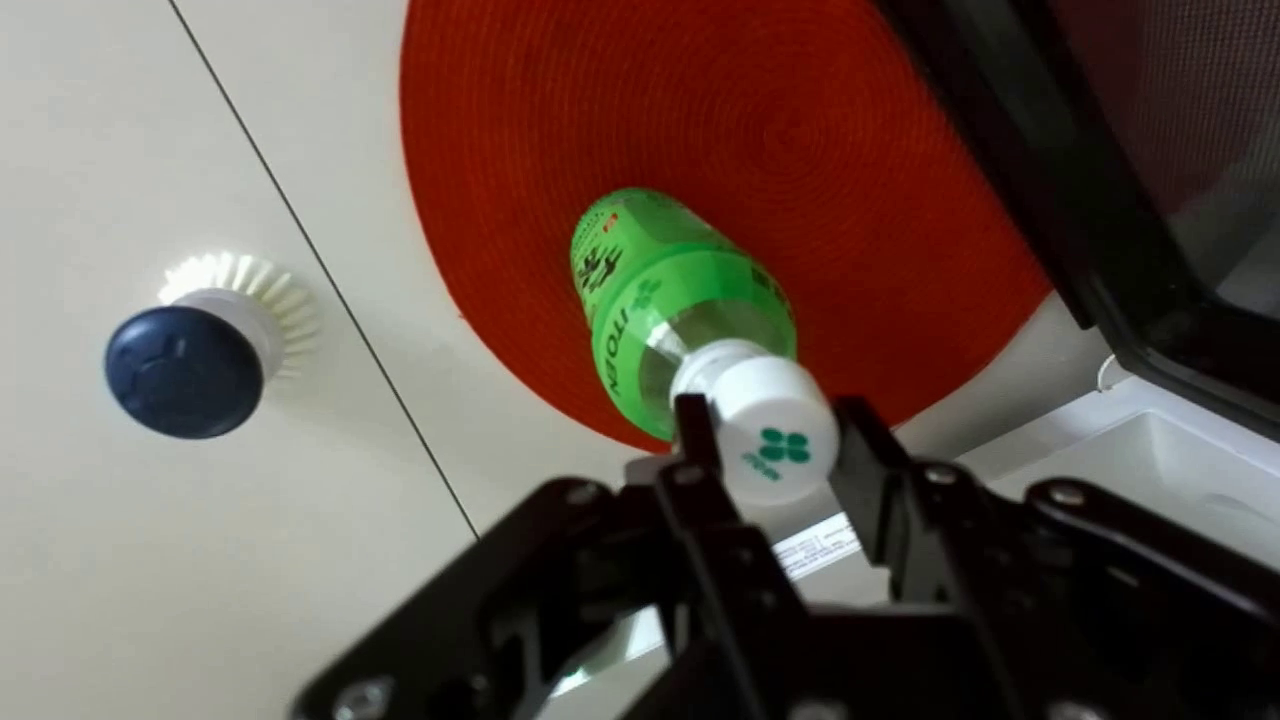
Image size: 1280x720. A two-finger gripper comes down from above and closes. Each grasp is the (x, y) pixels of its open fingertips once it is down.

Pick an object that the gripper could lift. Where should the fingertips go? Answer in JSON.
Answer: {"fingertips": [[128, 285], [280, 417]]}

